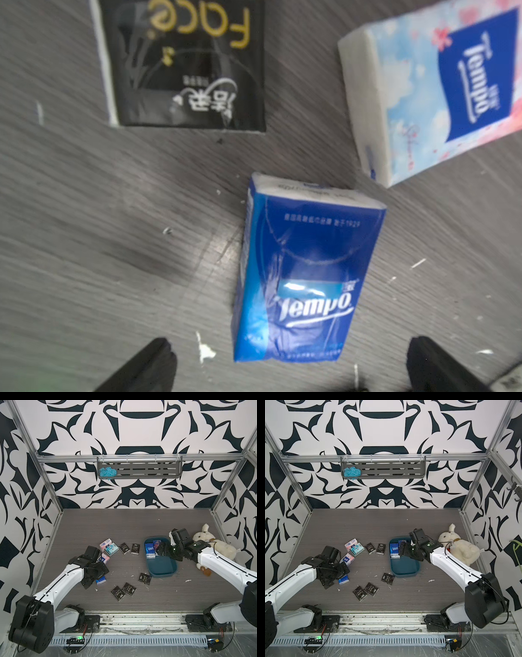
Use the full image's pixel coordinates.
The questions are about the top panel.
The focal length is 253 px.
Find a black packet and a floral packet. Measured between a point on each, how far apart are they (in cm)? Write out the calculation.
Black packet: at (188, 57), depth ≈ 7.2 cm
Floral packet: at (458, 89), depth ≈ 8.5 cm
Offset across the image ≈ 8.6 cm
Depth offset = 8.5 − 7.2 = 1.3 cm
Distance = √(offset across the image² + depth offset²) = √(8.6² + 1.3²) = 8.7 cm
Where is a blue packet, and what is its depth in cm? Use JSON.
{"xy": [305, 274], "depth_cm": 9.0}
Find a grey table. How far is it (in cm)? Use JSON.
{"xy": [54, 226], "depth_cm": 9.9}
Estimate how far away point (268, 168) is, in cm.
10.9
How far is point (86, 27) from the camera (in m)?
0.082
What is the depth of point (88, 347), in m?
0.119
